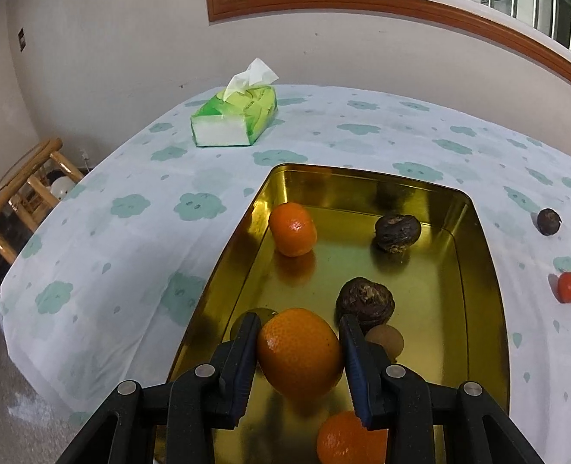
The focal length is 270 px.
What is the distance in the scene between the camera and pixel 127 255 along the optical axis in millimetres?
236

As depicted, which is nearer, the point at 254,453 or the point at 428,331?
the point at 254,453

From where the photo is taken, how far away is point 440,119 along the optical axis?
1.426ft

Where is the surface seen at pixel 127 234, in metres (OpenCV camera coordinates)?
(-0.177, 0.000, 0.259)

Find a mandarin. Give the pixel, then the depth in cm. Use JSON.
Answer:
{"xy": [300, 353], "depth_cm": 9.1}

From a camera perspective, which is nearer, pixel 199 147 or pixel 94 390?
pixel 94 390

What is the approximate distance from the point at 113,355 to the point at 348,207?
9.59 inches

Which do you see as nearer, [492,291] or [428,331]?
[492,291]

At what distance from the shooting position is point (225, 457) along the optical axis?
0.11 metres

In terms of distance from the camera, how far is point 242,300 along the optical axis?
0.19m

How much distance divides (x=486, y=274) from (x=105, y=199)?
0.44 meters

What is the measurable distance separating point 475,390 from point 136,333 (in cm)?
21.8

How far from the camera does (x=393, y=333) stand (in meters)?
0.14

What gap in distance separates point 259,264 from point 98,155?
182.5 centimetres

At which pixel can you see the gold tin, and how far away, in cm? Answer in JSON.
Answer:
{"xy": [487, 305], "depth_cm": 13.2}

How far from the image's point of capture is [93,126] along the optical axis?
1246mm

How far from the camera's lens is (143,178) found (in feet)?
1.11

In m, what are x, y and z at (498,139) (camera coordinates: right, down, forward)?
(0.430, -0.202, 0.390)

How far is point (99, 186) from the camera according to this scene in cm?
34.5
